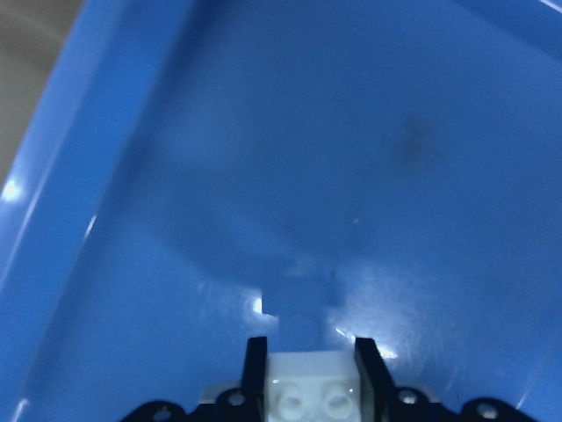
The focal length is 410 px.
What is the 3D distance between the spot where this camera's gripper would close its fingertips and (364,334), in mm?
35

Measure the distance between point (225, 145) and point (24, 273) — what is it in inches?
3.84

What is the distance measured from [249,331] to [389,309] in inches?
2.53

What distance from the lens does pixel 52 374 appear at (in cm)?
19.1

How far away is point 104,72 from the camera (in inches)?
6.64

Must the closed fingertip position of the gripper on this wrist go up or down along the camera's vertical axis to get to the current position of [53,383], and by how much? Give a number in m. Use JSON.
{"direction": "down", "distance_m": 0.024}

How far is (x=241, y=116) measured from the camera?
17.3cm

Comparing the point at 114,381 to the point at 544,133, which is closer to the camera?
the point at 544,133

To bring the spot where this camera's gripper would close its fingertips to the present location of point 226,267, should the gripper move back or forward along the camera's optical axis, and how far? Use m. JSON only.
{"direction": "forward", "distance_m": 0.022}

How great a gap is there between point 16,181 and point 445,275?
18.0cm

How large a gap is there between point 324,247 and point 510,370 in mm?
105

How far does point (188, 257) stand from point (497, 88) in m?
0.151

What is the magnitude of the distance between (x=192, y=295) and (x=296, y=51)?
0.380 ft

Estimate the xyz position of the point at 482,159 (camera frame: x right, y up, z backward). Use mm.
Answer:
(85, 22, -174)

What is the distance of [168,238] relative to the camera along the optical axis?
18.1 cm

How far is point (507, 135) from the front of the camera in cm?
17.2

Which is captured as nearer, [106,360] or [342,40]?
[342,40]

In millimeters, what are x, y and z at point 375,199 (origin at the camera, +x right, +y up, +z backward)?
(39, 5, -177)

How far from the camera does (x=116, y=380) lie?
0.628 feet

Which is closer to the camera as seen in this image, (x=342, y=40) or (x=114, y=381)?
(x=342, y=40)

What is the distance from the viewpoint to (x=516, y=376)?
18.8 centimetres

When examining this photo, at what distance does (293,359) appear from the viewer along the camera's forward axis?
14.9 cm

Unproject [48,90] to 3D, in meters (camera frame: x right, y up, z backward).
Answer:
(-0.089, 0.045, -0.152)

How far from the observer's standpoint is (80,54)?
0.158 metres

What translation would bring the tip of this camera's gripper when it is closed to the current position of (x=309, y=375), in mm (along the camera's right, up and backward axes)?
(-3, 1, 19)
